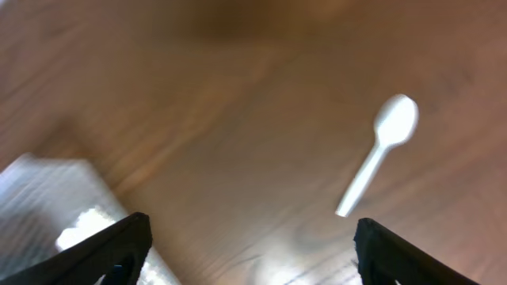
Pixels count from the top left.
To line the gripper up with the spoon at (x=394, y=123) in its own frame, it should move 17.6 cm to the right and 4.0 cm down.
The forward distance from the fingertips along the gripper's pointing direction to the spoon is 22.6 cm.
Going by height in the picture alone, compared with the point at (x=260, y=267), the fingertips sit higher.
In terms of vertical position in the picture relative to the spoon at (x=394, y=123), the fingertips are further down.
